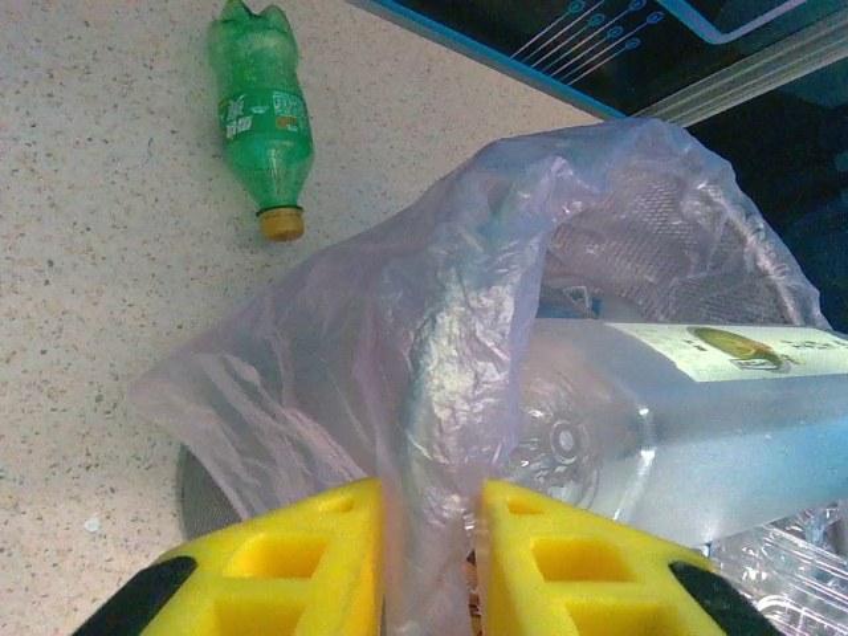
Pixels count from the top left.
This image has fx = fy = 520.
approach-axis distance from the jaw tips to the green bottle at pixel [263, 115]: 28.8 centimeters
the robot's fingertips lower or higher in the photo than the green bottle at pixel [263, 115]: lower
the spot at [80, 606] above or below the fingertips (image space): below
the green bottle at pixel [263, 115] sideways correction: 11.2 centimeters left
